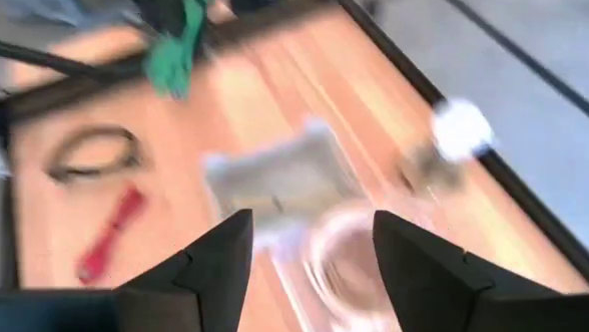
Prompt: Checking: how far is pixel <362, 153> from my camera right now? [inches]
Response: Looks like 21.5 in.

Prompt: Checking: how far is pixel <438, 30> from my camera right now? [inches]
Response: Looks like 74.6 in.

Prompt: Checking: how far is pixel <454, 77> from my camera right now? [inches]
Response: Looks like 67.6 in.

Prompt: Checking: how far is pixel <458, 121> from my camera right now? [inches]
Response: Looks like 15.6 in.

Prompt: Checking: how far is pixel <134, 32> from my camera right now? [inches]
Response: Looks like 28.1 in.

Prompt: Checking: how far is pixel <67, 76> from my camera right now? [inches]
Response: Looks like 25.2 in.

